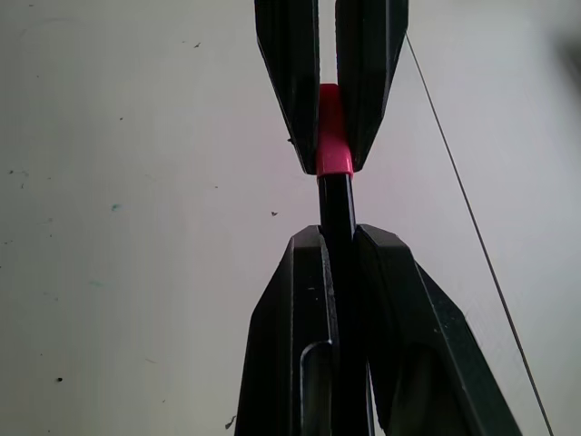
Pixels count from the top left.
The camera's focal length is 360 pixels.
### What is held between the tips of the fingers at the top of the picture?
It is a small pinkish-red piece, shaped like a sleeve or cap, on the end of a thin black rod.

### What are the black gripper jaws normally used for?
They are normally used for grasping and holding objects.

### Which has the larger depth value, the point seen at (337, 204) or the spot at pixel (448, 173)?
The spot at pixel (448, 173) is the farther one.

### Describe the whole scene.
Black gripper fingers reach in from the top and bottom of the view, around a thin black rod-like object with a pinkish-red section. Behind them is a pale, whitish surface scattered with small dark specks and faint bluish marks. A thin dark line runs diagonally down the right side.

